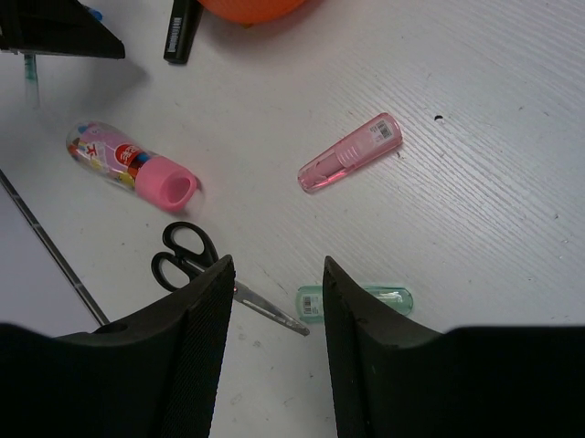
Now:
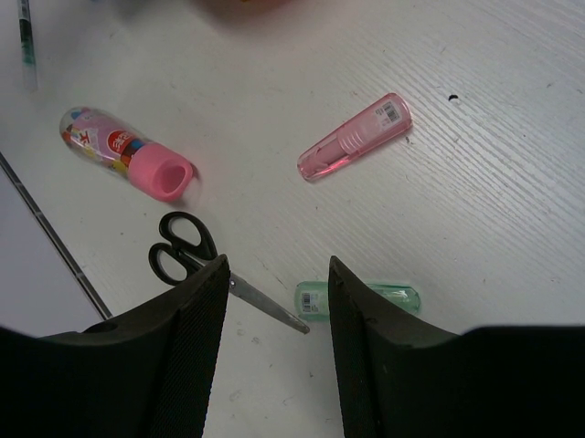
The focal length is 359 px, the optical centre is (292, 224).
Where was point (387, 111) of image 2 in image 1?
[380, 129]
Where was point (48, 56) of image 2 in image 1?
[53, 73]
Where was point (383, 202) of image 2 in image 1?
[377, 211]
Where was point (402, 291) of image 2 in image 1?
[396, 292]
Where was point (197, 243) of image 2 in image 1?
[200, 251]
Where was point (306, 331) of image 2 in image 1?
[306, 333]
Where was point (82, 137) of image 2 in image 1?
[89, 150]
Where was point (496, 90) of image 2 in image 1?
[476, 112]
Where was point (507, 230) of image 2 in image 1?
[489, 235]
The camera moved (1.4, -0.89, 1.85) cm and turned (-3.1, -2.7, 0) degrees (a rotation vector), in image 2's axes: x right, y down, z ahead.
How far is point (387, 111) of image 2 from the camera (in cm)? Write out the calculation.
In image 1: (380, 129)
Lens distortion: small
Without the rotation = (380, 129) rotated by (3.1, 2.7, 0) degrees = (400, 107)
Shift in x = 400 - 387 = 13 px
Pixels from centre = 400 - 292 = 108 px
Depth = (focal length × move right - pixels from centre × move ahead) / shift = (359 × 1.4 - 108 × 1.85) / 13 = (502.6 - 199.8) / 13 = 302.8 / 13 = 23.3 cm
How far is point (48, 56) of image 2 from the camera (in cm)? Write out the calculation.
In image 1: (53, 73)
Lens distortion: small
Without the rotation = (53, 73) rotated by (3.1, 2.7, 0) degrees = (71, 55)
Shift in x = 71 - 48 = 23 px
Pixels from centre = 71 - 292 = -221 px
Depth = (focal length × move right - pixels from centre × move ahead) / shift = (359 × 1.4 - (-221) × 1.85) / 23 = (502.6 - (-408.85)) / 23 = 911.45 / 23 = 39.6 cm
